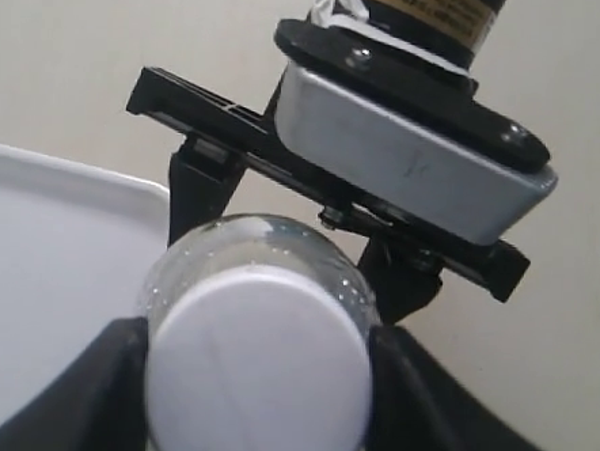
Query: When you look at this photo, can you tell me which of the two, the bottle cap at <257, 386> or the spot at pixel <2, 173>, is positioned farther away from the camera that took it? Tell me briefly.
Result: Looks like the spot at pixel <2, 173>.
Query: Depth of the spot at pixel <428, 110> from the viewer? Answer in a sentence.
Result: It's roughly 6.5 in from the lens.
Query: What is the direct line distance between the spot at pixel <2, 173> and the bottle cap at <257, 386>? Tell me briefly.
Result: 11.9 in or so.
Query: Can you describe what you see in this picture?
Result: A clear container with a round lid is held close to the camera between dark gripper fingers, with a metal and plastic mechanism above it and a pale surface behind.
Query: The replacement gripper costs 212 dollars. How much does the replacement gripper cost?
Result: The replacement gripper costs 212 dollars.
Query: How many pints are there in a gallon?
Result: Eight pints.
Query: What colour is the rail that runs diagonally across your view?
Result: The rail is black.
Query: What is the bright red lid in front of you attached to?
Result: The lid is white, on a clear container.
Query: how far is the spot at pixel <23, 69> from the spot at pixel <489, 22> in real life
Tell me briefly.
Result: Roughly 10.3 in.
